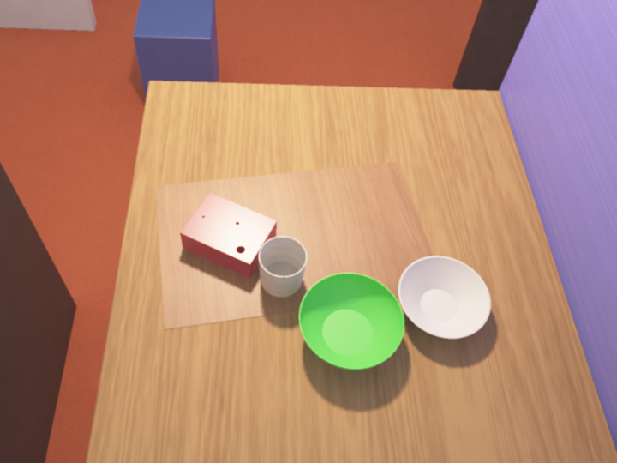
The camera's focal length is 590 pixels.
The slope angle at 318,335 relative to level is 37°.
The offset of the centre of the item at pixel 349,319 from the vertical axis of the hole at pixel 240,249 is 7 inches.
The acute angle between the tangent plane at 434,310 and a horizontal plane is 0°.
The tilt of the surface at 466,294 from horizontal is 39°.
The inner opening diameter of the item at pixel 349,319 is 5 inches.
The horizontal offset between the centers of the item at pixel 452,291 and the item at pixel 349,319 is 6 inches.
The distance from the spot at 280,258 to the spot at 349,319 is 5 inches.
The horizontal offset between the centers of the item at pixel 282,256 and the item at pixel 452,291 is 9 inches.
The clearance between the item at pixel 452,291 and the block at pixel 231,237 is 8 inches.
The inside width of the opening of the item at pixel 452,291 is 5 inches.
